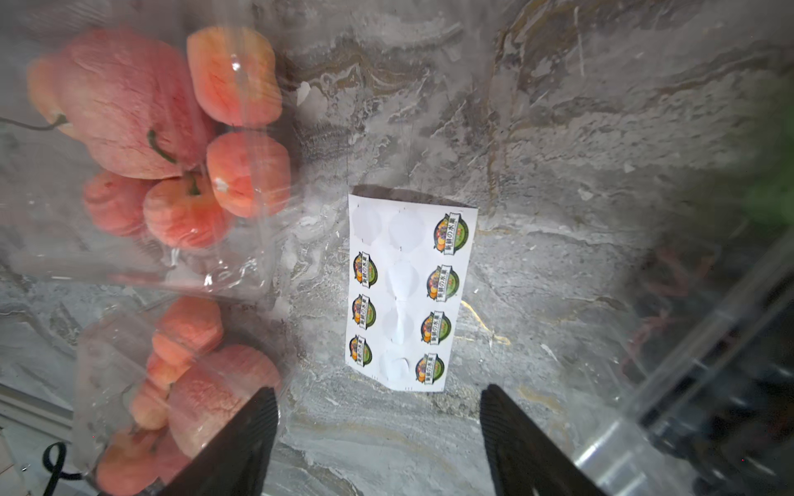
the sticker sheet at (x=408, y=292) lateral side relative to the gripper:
Right
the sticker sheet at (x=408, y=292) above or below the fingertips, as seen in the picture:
Above
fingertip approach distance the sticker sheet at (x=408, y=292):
82 millimeters
